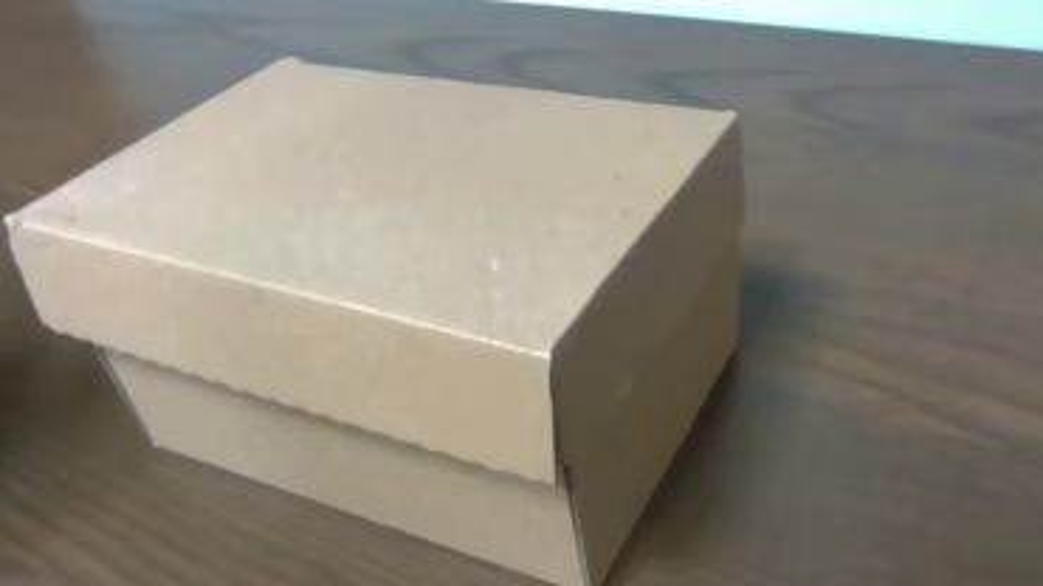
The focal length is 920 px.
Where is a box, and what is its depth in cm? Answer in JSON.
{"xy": [393, 274], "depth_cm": 23.8}
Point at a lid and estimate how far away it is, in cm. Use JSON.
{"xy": [342, 246], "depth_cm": 25.0}
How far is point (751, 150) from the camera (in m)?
0.490
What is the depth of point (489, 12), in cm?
68.6
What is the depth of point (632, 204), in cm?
25.3
